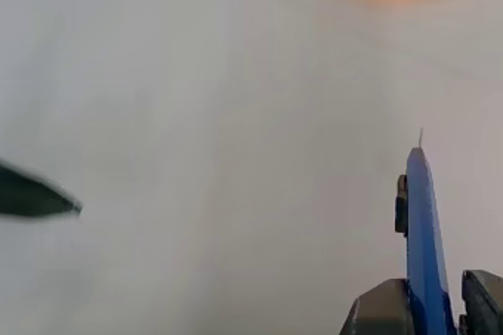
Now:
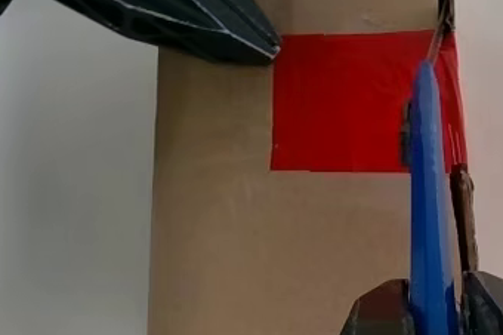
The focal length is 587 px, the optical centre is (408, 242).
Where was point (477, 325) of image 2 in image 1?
on the gripper
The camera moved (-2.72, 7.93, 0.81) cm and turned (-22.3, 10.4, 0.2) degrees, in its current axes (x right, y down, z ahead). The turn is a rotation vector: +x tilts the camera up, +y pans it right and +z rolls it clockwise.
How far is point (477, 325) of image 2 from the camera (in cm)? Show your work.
Match in image 1: it moves with the camera, so can't triangulate
Depth by eye ≈ 8.0 cm
